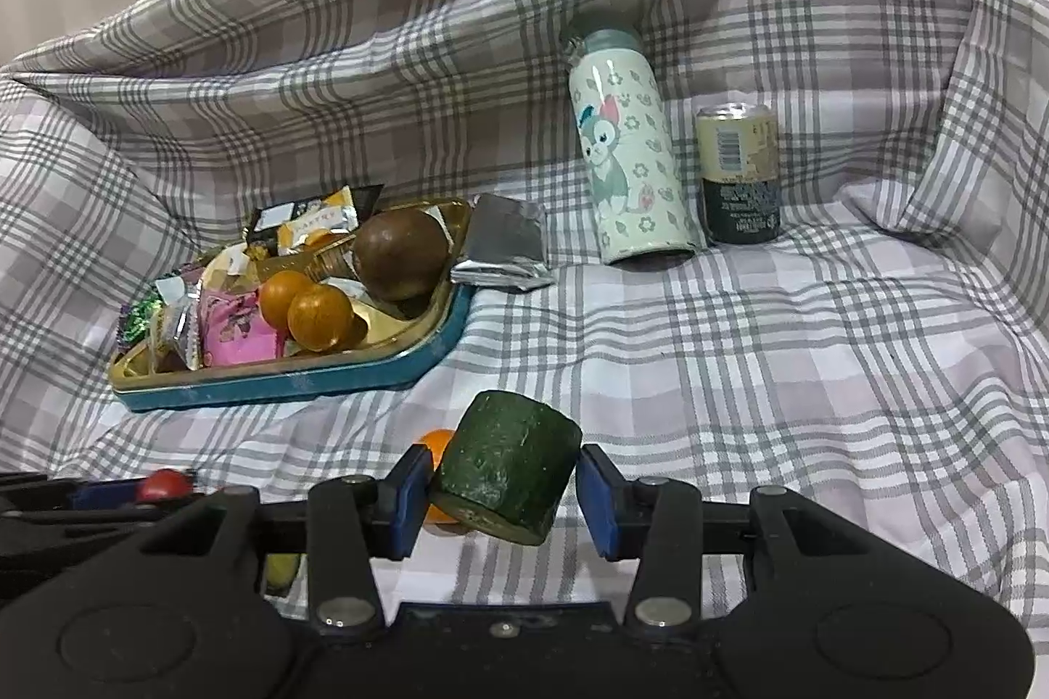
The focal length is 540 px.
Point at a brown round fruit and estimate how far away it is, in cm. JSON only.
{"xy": [399, 249], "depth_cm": 33.0}
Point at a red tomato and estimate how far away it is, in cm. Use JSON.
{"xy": [165, 484], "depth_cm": 21.2}
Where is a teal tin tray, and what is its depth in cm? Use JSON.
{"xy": [403, 347], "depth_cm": 29.6}
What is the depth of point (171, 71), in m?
0.424
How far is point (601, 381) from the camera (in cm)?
27.3
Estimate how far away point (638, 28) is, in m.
0.357
